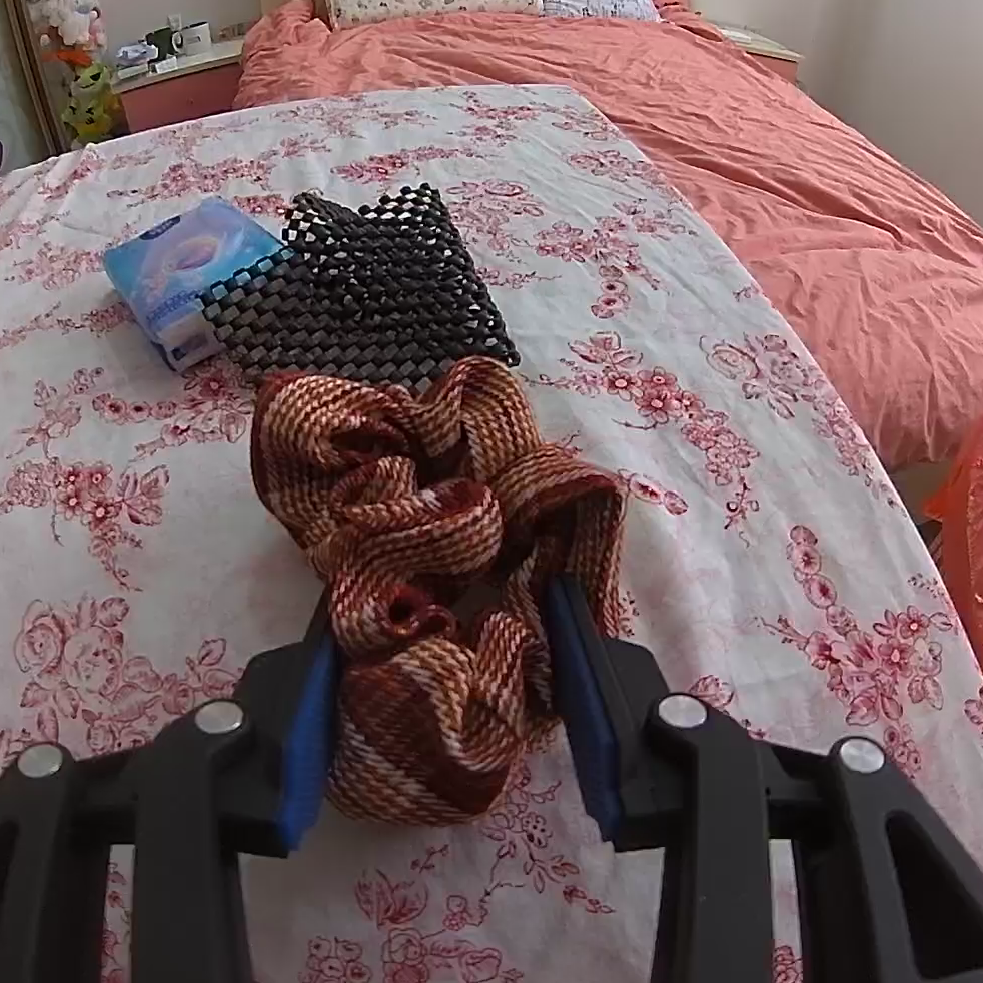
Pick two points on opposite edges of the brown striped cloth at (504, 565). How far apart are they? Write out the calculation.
True span ≈ 5.3 cm
Endpoints: (330, 608), (620, 537)
Span in pixels = √((620 - 330)² + (608 - 537)²) = 299 px
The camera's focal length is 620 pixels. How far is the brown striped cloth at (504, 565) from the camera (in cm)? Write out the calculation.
Distance = focal length × true span / span in pixels = 620 × 5.3 / 299 = 11.0 cm
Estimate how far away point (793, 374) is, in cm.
17.7
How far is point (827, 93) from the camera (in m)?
2.20
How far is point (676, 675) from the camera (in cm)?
11.9
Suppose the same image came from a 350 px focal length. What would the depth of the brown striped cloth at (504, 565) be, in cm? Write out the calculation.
Distance = focal length × true span / span in pixels = 350 × 5.3 / 299 = 6.2 cm
